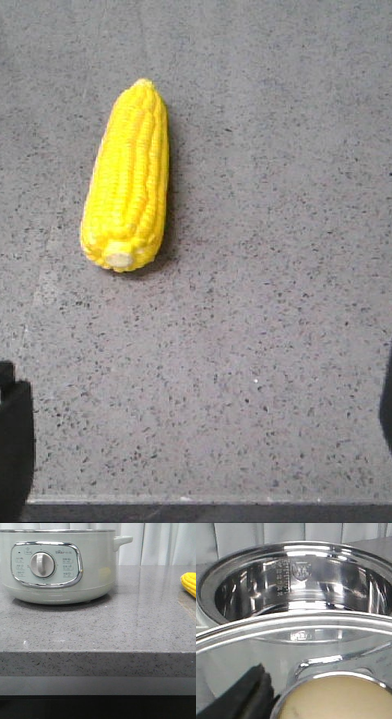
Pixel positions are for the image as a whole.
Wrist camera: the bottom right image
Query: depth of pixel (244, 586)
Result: ~49.7 centimetres
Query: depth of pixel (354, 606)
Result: ~51.3 centimetres
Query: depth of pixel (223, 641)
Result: ~18.5 centimetres
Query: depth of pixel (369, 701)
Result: ~10.0 centimetres
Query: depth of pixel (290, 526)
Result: ~82.2 centimetres
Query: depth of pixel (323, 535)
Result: ~85.6 centimetres
